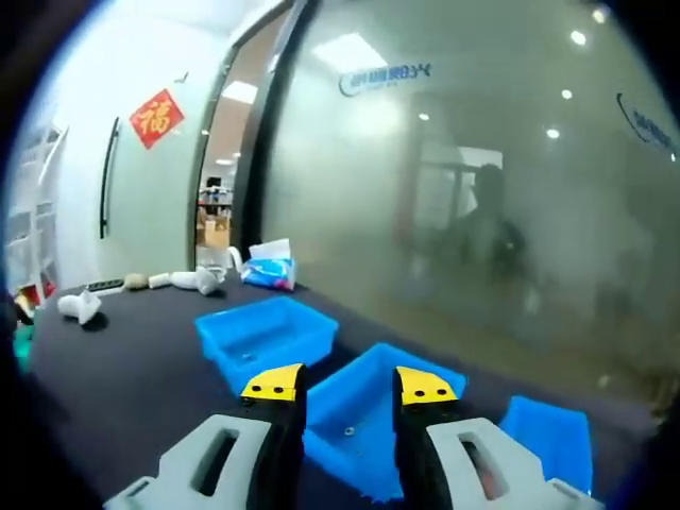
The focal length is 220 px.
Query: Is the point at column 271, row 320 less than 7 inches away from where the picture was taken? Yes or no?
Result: no
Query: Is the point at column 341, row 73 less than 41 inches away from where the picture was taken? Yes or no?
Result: yes
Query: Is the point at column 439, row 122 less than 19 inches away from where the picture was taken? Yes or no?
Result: yes
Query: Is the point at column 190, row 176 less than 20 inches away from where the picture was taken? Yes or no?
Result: no
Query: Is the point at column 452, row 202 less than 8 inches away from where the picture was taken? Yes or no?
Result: no
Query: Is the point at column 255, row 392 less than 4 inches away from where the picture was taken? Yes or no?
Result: yes
